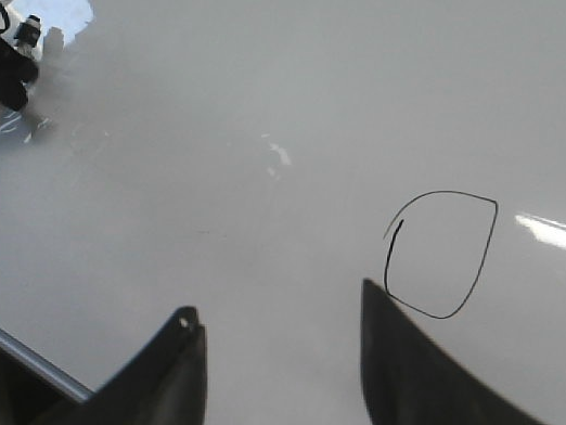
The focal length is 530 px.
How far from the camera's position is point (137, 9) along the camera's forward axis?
1.911 ft

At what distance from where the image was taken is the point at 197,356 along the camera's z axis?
104 mm

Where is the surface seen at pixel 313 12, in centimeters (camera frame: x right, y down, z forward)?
(2.9, -18.5, 49.1)

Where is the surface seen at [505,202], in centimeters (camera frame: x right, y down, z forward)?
(16.5, -0.8, 40.0)

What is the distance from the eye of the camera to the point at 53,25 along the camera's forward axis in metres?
0.634

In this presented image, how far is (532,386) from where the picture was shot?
1.235 feet

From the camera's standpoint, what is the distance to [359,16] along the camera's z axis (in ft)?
1.547

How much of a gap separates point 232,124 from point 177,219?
0.354ft

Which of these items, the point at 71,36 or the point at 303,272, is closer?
the point at 303,272

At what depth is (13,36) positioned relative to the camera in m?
0.651

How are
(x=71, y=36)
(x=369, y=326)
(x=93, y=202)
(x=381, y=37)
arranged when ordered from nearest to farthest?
1. (x=369, y=326)
2. (x=381, y=37)
3. (x=93, y=202)
4. (x=71, y=36)

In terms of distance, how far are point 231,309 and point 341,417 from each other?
5.14 inches

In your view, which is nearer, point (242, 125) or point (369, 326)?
point (369, 326)

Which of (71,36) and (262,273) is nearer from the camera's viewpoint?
(262,273)

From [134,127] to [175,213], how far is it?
0.109m

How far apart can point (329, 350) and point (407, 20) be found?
284 millimetres

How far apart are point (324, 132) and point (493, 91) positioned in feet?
0.457

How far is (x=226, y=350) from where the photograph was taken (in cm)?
48.3

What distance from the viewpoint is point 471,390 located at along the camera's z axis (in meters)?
0.079

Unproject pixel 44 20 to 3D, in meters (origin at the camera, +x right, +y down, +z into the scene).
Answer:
(-0.289, -0.234, 0.642)

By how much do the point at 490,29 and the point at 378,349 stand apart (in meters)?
0.391

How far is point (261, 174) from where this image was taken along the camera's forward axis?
0.490 meters

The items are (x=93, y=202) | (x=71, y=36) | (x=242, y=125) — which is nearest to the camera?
(x=242, y=125)
